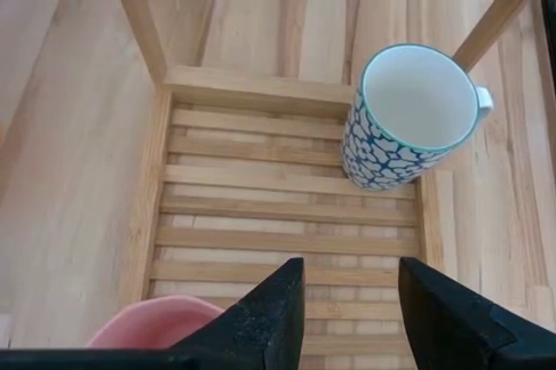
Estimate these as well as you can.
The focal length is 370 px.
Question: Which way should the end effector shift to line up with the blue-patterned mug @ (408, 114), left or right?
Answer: Should be right.

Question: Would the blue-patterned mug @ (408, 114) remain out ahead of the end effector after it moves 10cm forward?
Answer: yes

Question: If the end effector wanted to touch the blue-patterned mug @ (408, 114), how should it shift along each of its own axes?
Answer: It's 4.8cm to the right, 2.9cm up and 16.0cm forward in the gripper's frame.

